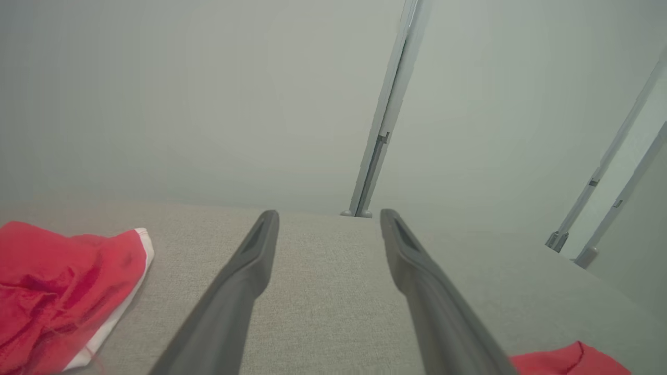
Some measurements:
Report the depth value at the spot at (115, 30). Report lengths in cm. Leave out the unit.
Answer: 48.7
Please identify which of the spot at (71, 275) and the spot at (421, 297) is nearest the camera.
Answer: spot at (421, 297)
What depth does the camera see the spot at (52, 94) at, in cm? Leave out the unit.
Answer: 50.0
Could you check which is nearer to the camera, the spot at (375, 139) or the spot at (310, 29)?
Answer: spot at (310, 29)
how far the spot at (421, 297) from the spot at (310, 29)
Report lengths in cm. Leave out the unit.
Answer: 66.4
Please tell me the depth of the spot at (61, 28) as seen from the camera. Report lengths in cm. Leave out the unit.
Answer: 45.9
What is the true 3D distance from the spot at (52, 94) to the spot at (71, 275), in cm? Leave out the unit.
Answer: 56.9
